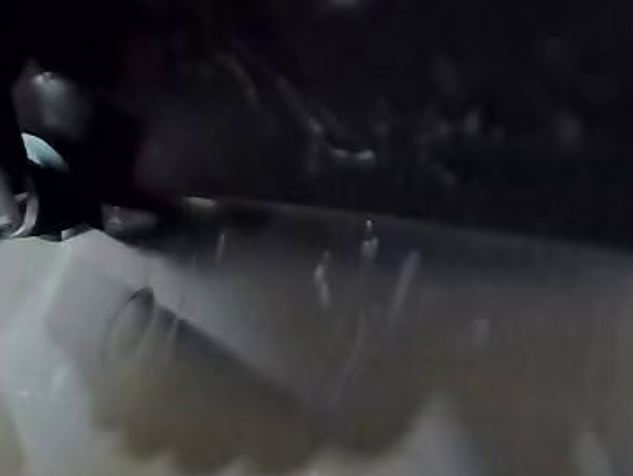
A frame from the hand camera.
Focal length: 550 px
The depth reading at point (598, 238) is 7.6 cm.
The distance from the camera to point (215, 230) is 11.3 cm.
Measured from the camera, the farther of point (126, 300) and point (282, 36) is point (126, 300).
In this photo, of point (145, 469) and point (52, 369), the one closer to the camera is point (145, 469).
